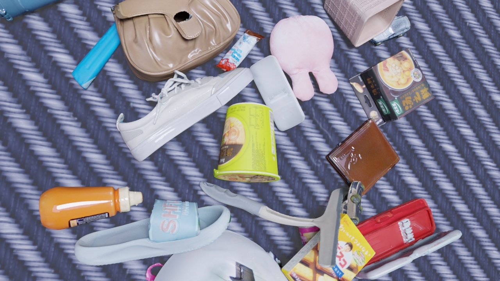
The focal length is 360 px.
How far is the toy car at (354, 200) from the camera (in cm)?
65.4
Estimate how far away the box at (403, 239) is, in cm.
65.2
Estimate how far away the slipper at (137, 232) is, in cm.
56.6
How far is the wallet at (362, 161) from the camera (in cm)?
69.0
